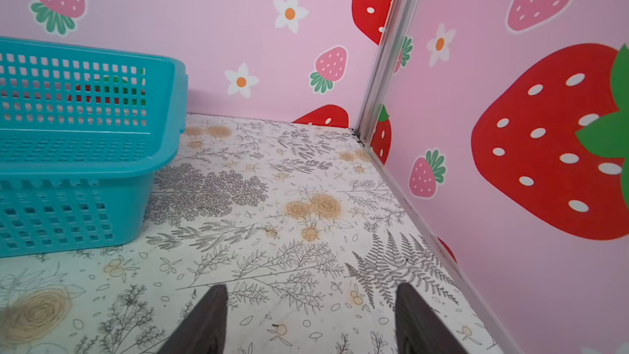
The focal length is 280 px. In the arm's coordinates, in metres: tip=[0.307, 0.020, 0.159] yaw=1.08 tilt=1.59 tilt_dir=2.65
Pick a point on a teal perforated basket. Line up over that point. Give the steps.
Teal perforated basket: at (20, 208)
Where the gripper would land: below the picture
Gap right in the picture ≈ -0.193 m
Gap up in the picture ≈ 0.103 m
Picture right, in the arm's axes = (cos(yaw), sin(yaw)) = (cos(1.08), sin(1.08)) = (0.471, 0.882)
Picture up, in the arm's axes = (-sin(yaw), cos(yaw)) = (-0.882, 0.471)
Move = gap right × picture right + gap up × picture up = -0.193 × (0.471, 0.882) + 0.103 × (-0.882, 0.471) = (-0.182, -0.122) m
Target = tip + move = (0.307, 0.020) + (-0.182, -0.122) = (0.125, -0.102) m
Length of the move = √((-0.182)² + (-0.122)²) = 0.219 m
Lined up already (within 0.02 m)? 0.219 ≥ 0.02, so no
